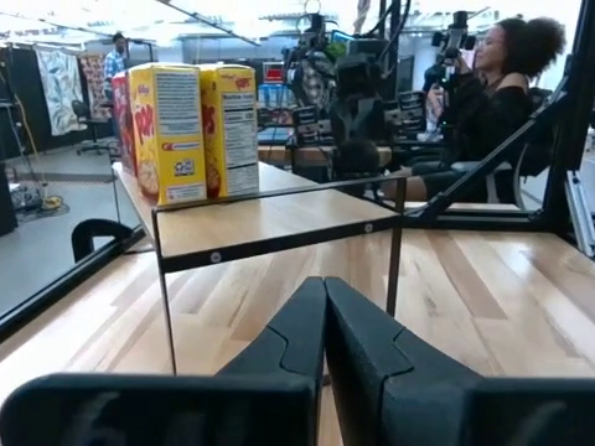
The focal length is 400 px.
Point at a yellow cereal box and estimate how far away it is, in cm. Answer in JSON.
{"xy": [226, 79], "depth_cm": 35.0}
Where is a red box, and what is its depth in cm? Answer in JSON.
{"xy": [120, 109], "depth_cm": 50.7}
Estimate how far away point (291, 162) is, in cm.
175.7
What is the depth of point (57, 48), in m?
4.195
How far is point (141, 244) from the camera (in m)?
0.683
